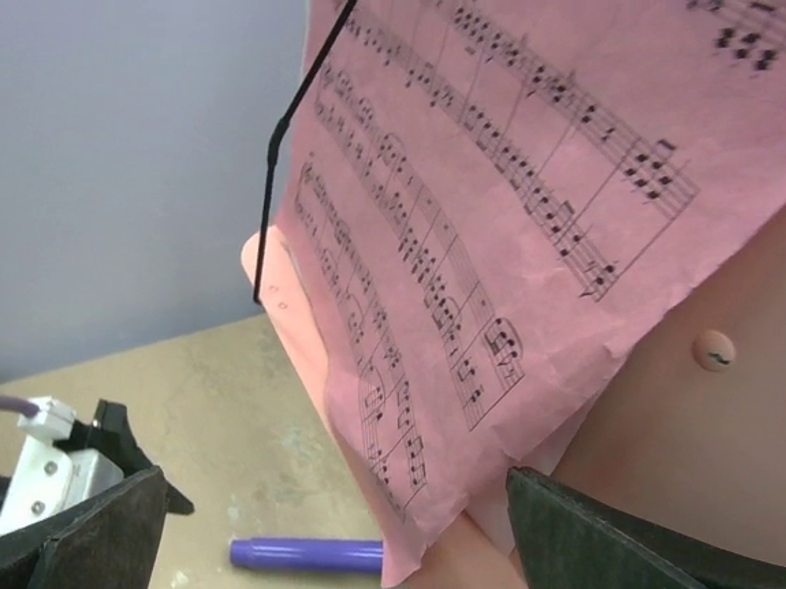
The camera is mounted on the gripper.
Prompt: After going 7 centimeters forward, am I still short of the curled pink sheet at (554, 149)?
A. Yes
B. No
Response: B

Prompt: In this wrist-cam shot, is the curled pink sheet on the left or the right side of the fingers?
A. right
B. left
Response: A

